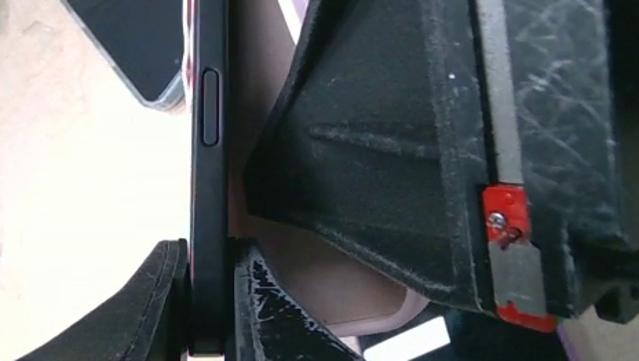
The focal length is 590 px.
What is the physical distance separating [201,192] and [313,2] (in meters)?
0.044

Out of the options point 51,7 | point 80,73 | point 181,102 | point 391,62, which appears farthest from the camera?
point 51,7

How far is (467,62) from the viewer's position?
77 mm

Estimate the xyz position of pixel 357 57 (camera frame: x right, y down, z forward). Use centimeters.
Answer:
(0.7, -2.4, 11.3)

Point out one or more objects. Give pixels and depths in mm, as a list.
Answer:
- dark phone [210, 22]: 126 mm

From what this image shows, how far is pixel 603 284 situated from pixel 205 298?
73mm

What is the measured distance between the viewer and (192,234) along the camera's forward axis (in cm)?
12.0

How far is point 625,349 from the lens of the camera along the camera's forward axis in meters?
0.202

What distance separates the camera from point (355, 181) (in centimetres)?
12.3

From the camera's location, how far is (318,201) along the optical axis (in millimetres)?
133

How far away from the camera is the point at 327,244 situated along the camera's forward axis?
0.147 meters

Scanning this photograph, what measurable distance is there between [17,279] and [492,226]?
0.347m

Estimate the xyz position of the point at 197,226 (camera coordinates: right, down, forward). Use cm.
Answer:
(-2.5, 0.9, 12.0)

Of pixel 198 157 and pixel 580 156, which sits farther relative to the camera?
pixel 198 157

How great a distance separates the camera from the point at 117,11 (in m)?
0.319

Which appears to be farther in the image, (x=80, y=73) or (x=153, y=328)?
(x=80, y=73)

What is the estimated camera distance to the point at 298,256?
0.482 feet

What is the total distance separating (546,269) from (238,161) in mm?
88
